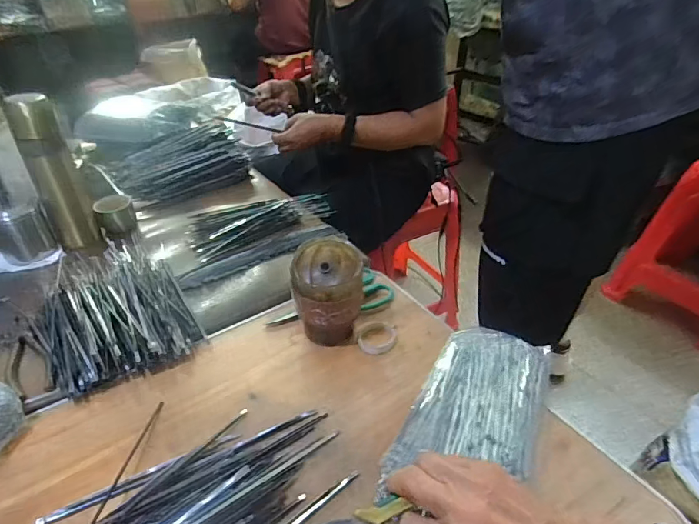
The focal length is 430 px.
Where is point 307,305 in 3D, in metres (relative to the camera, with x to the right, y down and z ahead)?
(-0.049, 0.051, 0.499)

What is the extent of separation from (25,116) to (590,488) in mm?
823

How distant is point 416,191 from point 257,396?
0.71m

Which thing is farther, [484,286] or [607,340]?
[607,340]

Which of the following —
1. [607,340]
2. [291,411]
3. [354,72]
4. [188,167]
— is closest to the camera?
[291,411]

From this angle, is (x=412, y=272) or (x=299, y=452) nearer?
(x=299, y=452)

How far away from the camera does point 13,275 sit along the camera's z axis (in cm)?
62.7

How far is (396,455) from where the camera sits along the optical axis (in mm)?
398

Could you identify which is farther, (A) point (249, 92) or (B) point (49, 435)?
(A) point (249, 92)

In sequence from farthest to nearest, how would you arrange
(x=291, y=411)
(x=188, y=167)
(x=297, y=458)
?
(x=188, y=167), (x=291, y=411), (x=297, y=458)

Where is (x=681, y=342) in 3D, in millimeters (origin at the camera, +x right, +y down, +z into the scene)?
(1108, 273, 1514)

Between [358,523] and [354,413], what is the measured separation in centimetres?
17.3

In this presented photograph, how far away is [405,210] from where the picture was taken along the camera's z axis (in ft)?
3.49

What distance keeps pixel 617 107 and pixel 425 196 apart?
0.53 m

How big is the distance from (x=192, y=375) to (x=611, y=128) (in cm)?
63.4

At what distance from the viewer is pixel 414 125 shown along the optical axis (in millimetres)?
862

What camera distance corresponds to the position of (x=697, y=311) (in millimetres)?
1483

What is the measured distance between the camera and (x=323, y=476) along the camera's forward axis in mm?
411

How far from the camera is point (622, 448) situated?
1157 millimetres

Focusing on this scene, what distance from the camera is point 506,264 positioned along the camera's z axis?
822mm

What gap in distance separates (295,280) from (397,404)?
7.17 inches

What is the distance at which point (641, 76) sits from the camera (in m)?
0.57

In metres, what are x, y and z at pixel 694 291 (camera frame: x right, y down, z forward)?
(1.108, 0.097, 1.468)
